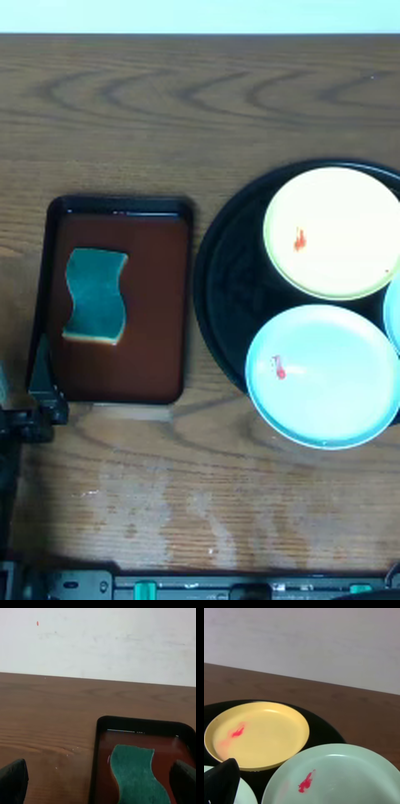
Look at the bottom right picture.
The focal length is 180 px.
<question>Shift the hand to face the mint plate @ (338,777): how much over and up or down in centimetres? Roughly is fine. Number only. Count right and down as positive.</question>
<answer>[+3, +15]</answer>
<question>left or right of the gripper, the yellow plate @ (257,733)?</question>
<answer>left</answer>
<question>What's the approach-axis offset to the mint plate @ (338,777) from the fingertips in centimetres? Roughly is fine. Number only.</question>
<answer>13</answer>
